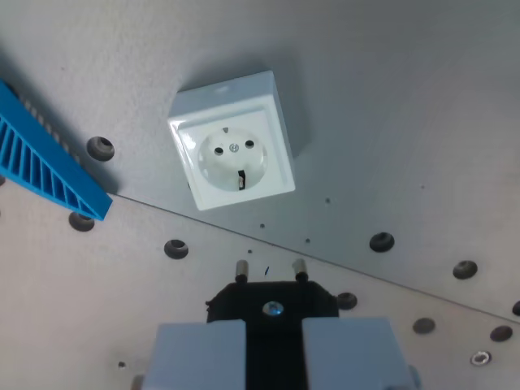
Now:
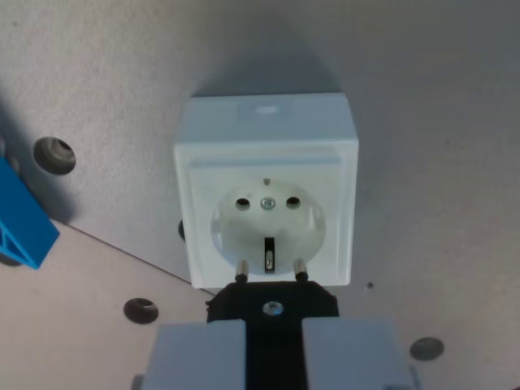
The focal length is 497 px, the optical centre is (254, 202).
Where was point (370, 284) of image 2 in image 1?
[327, 200]
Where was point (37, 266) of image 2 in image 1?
[102, 219]
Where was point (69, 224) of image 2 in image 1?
[118, 194]
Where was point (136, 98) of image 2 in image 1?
[144, 100]
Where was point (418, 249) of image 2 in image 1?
[352, 167]
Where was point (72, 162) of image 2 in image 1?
[112, 152]
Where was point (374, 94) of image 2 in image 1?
[291, 67]
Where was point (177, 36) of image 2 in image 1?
[160, 56]
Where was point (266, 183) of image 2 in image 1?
[226, 131]
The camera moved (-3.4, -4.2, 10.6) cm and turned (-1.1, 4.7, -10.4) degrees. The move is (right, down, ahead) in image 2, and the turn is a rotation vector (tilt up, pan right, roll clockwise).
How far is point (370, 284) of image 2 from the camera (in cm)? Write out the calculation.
Same point in image 1: (327, 200)
Lens distortion: small
With the camera's turn undone = (327, 200) rotated by (1.1, -4.7, 10.4) degrees = (286, 200)
Parallax in x = 286 - 370 = -84 px
Pixels from centre = 286 - 254 = 32 px
Depth = (focal length × move right - pixels from centre × move ahead) / parallax = (497 × (-3.4) - 32 × 10.6) / (-84) = (-1689.8 - 339.2) / (-84) = -2029 / (-84) = 24.2 cm
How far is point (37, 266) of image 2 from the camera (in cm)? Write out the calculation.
Same point in image 1: (102, 219)
Lens distortion: small
With the camera's turn undone = (102, 219) rotated by (1.1, -4.7, 10.4) degrees = (57, 178)
Parallax in y = 178 - 266 = -88 px
Pixels from centre = 178 - 202 = -24 px
Depth = (focal length × move down - pixels from centre × move ahead) / parallax = (497 × (-4.2) - (-24) × 10.6) / (-88) = (-2087.4 - (-254.4)) / (-88) = -1833 / (-88) = 20.8 cm
